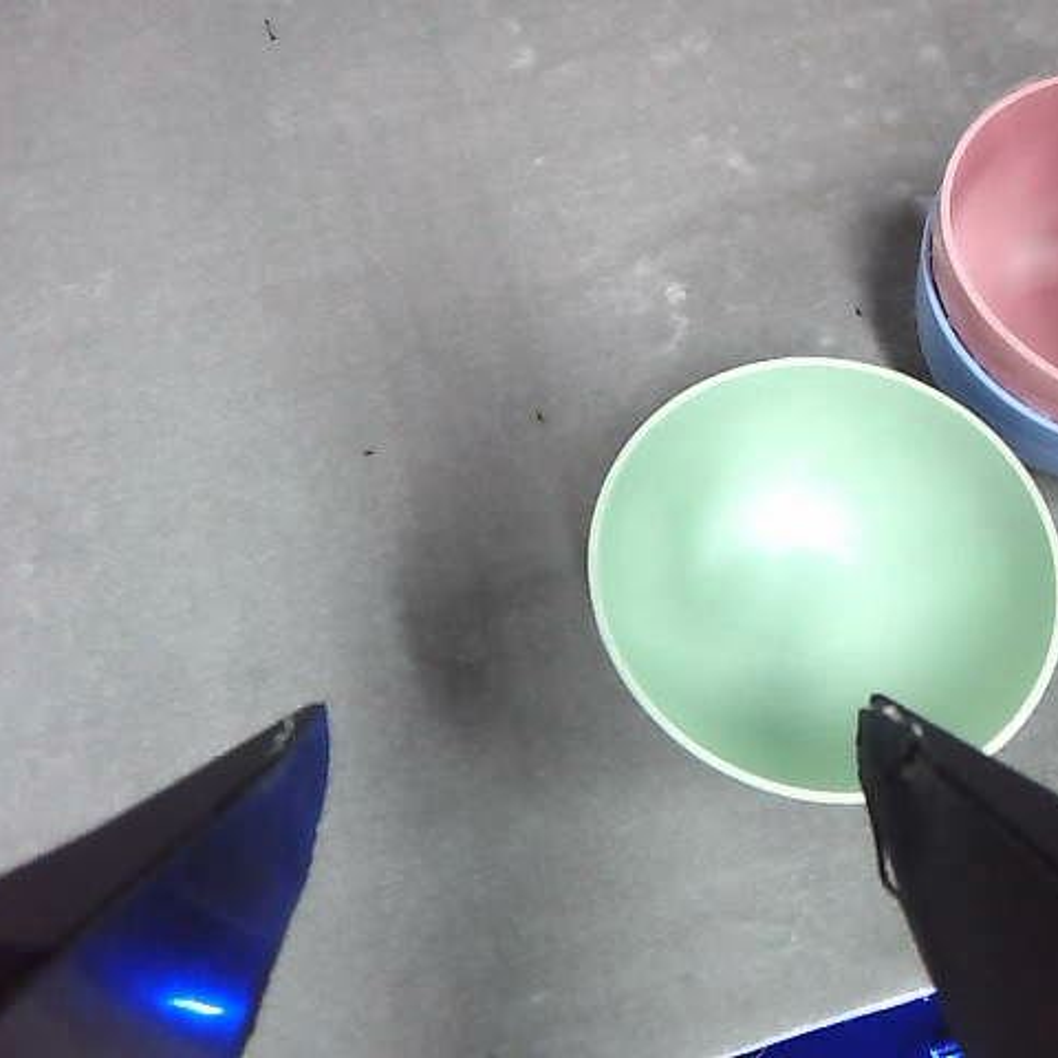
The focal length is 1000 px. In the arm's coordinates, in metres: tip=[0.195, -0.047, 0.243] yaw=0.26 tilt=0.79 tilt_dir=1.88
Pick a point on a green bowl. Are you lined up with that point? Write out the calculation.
Green bowl: pixel (816, 538)
Going straight down, the gripper lands at: (631, 895)
Gap right in the picture ≈ 0.075 m
Gap up in the picture ≈ 0.129 m
Picture right, in the arm's axes = (cos(yaw), sin(yaw)) = (cos(0.26), sin(0.26)) = (0.966, 0.257)
Picture up, in the arm's axes = (-sin(yaw), cos(yaw)) = (-0.257, 0.966)
Move = gap right * picture right + gap up * picture up = 0.075 * (0.966, 0.257) + 0.129 * (-0.257, 0.966) = (0.039, 0.144) m
Goal = tip + move = (0.195, -0.047) + (0.039, 0.144) = (0.234, 0.097) m
Length of the move = sqrt(0.039^2 + 0.144^2) = 0.149 m
Lined up (within 0.02 m)? 0.149 >= 0.02, so no
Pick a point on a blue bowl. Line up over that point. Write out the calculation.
Blue bowl: pixel (1056, 450)
Going straight down, the gripper lands at: (631, 895)
Gap right in the picture ≈ 0.152 m
Gap up in the picture ≈ 0.140 m
Picture right, in the arm's axes = (cos(yaw), sin(yaw)) = (cos(0.26), sin(0.26)) = (0.966, 0.257)
Picture up, in the arm's axes = (-sin(yaw), cos(yaw)) = (-0.257, 0.966)
Move = gap right * picture right + gap up * picture up = 0.152 * (0.966, 0.257) + 0.140 * (-0.257, 0.966) = (0.111, 0.174) m
Goal = tip + move = (0.195, -0.047) + (0.111, 0.174) = (0.306, 0.127) m
Length of the move = sqrt(0.111^2 + 0.174^2) = 0.206 m
Lined up before the move (within 0.02 m)? 0.206 >= 0.02, so no
